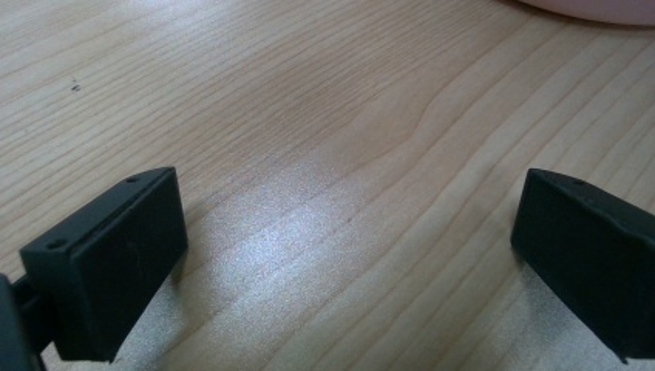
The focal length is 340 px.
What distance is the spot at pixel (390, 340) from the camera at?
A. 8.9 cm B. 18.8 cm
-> A
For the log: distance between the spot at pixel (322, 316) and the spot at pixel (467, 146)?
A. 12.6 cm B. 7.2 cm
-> B
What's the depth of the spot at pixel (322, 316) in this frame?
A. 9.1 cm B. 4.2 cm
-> A
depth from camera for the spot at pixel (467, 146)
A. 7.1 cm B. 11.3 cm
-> B
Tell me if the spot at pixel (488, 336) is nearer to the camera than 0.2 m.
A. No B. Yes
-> B
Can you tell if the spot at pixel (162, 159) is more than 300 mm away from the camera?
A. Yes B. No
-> B
